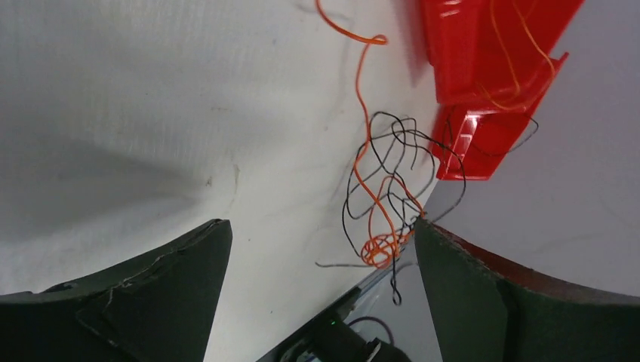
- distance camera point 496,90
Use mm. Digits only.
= 252
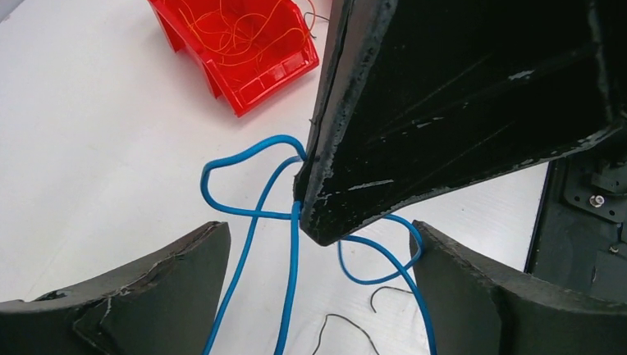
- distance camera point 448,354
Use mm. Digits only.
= 101
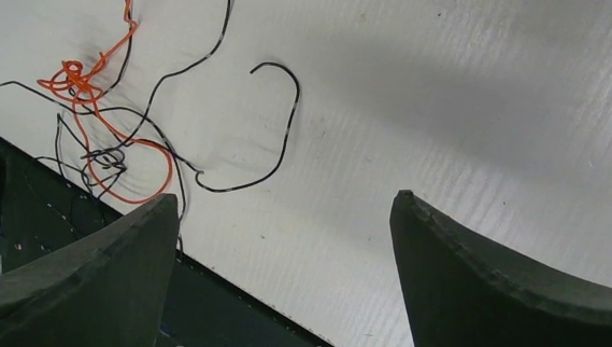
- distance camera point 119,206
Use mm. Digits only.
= 315
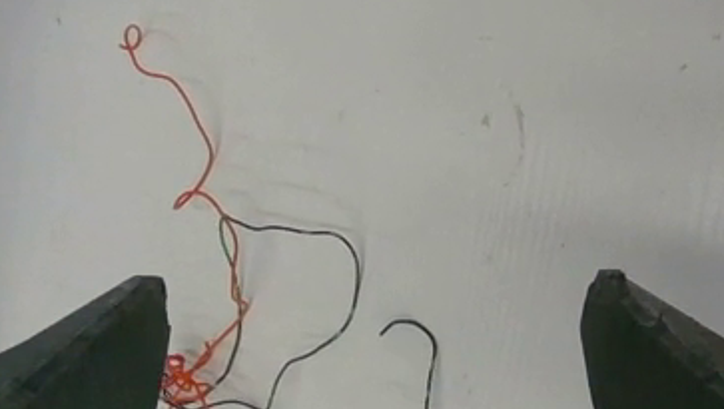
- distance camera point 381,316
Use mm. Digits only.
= 405
